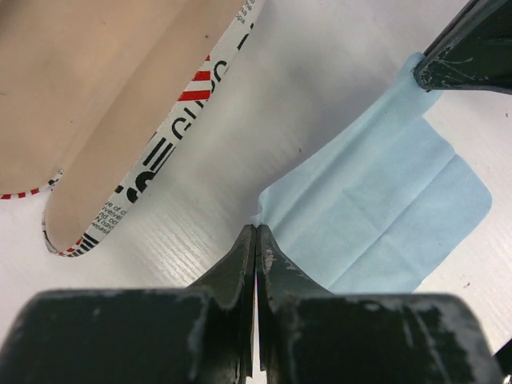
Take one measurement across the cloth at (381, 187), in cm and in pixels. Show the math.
Physical size ≈ 9.8 cm
Edges: (335, 137), (445, 257)
Size in the image = √((445 − 335)² + (257 − 137)²) = 163 px
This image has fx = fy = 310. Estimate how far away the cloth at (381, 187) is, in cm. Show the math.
Depth = focal length × physical size ÷ size in the image = 310 × 9.8 ÷ 163 = 18.6 cm
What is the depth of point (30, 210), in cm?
17.0
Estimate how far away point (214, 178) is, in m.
0.177
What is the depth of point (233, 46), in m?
0.132
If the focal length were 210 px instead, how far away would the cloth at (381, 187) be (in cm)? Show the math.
Depth = focal length × physical size ÷ size in the image = 210 × 9.8 ÷ 163 = 12.6 cm
